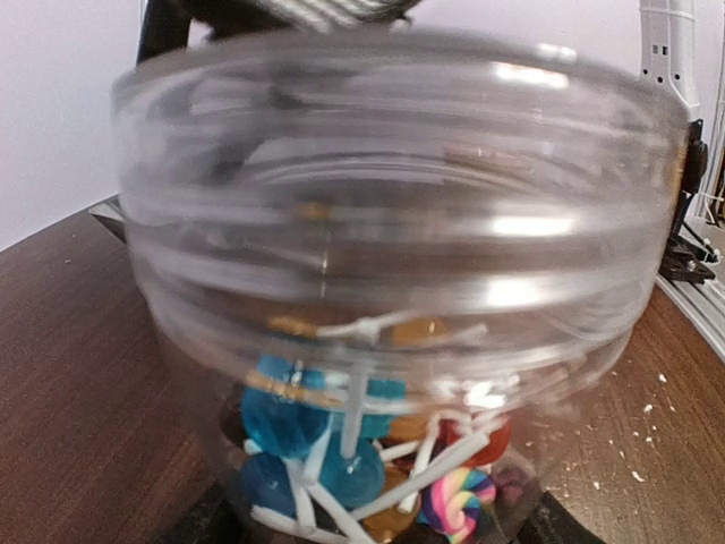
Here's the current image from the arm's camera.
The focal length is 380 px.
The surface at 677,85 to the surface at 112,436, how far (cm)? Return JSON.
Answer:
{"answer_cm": 49.1}
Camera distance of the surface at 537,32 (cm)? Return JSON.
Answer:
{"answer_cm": 44.3}
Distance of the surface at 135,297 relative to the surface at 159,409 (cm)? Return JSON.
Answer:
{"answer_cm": 12.1}
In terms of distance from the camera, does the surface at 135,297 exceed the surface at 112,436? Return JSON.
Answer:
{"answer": true}
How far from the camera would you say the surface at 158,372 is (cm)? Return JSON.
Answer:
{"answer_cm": 16.9}
